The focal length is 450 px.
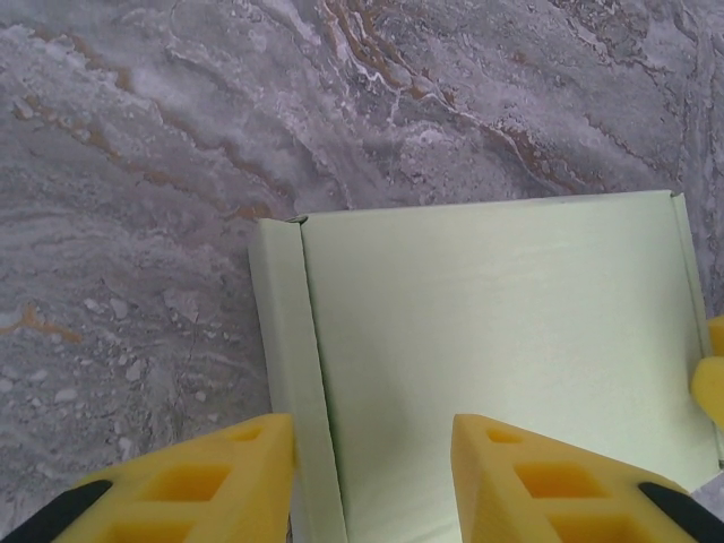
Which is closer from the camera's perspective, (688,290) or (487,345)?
(487,345)

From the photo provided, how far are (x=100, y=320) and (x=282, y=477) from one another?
2.65 inches

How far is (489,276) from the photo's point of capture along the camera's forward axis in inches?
4.67

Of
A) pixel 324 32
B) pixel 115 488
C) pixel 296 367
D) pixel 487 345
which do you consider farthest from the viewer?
pixel 324 32

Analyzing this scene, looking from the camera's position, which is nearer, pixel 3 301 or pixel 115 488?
pixel 115 488

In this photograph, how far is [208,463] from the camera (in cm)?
7.0

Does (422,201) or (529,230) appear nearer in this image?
(529,230)

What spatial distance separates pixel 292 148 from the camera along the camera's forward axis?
0.469 feet

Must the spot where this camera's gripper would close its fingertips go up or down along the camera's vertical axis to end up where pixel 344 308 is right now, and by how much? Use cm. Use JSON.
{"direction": "up", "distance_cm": 2.7}

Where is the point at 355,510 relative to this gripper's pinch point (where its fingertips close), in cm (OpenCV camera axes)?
(-0.4, 1.7, 0.3)

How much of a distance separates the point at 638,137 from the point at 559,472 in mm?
220

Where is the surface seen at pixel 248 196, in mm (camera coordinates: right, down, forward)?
(-36, -23, 135)

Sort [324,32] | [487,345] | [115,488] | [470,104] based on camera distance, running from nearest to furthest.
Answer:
[115,488] → [487,345] → [324,32] → [470,104]

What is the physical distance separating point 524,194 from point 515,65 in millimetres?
59

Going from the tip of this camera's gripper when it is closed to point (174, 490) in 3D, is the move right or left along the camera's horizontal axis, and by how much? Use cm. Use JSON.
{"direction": "left", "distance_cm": 3.2}

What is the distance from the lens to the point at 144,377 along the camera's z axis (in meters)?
0.12

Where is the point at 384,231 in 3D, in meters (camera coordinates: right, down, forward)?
(0.004, -0.010, 0.107)

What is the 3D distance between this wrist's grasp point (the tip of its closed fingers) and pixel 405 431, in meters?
0.01

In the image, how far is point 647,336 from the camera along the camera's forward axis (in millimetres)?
146

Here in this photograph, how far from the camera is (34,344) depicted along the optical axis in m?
0.11

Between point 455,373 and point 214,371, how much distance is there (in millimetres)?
67

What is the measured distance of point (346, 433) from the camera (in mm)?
97

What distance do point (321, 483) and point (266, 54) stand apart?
5.01 inches

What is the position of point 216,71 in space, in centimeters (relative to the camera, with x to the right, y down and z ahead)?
(-4.6, -6.1, 13.5)

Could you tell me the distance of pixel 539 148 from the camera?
0.19m

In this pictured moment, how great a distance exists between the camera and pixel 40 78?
11.4cm

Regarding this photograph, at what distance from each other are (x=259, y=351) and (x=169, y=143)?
0.07m
